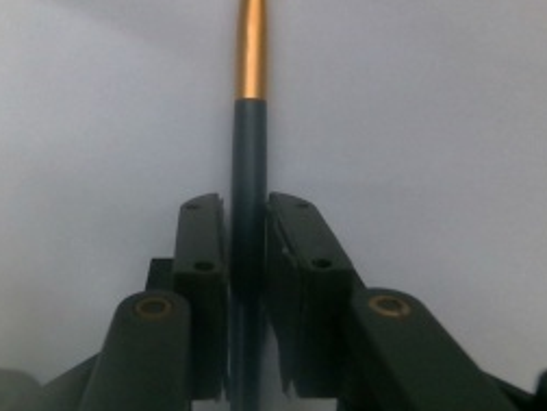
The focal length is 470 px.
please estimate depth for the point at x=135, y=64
4.3 inches

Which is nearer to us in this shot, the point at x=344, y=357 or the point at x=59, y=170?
the point at x=344, y=357

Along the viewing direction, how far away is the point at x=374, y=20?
4.5 inches

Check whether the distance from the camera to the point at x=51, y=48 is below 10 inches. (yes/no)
yes

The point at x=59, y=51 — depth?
4.2 inches

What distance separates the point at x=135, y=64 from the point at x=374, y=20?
2.3 inches

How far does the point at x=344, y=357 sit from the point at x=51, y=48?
3.7 inches

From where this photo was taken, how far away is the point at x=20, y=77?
4.1 inches

